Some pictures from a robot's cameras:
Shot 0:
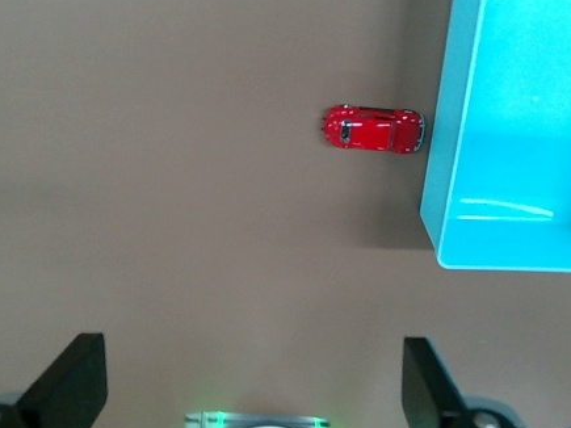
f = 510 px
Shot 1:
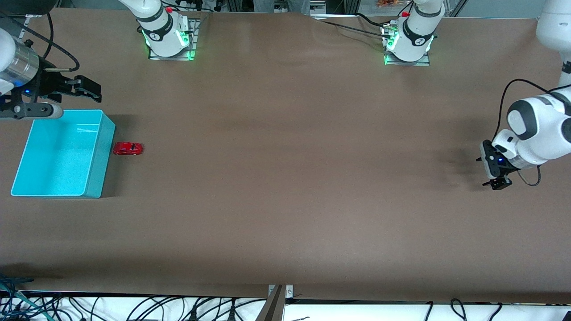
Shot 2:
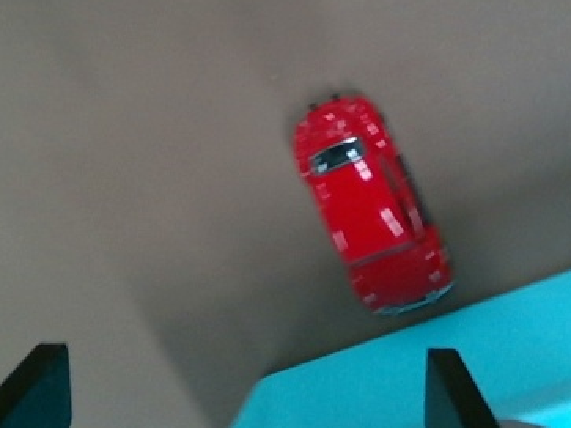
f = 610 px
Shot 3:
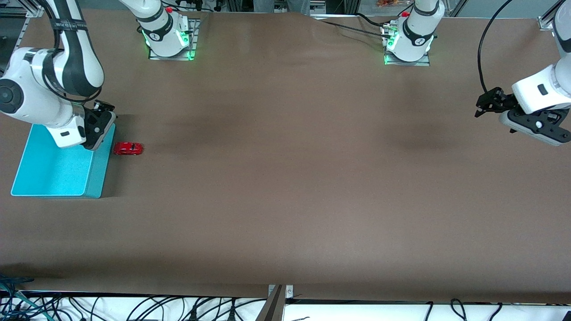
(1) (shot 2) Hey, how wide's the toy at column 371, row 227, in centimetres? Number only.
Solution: 4.0
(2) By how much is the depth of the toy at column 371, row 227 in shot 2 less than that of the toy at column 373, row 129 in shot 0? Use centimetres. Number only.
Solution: 27.7
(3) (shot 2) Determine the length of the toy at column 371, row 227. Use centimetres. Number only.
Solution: 9.5
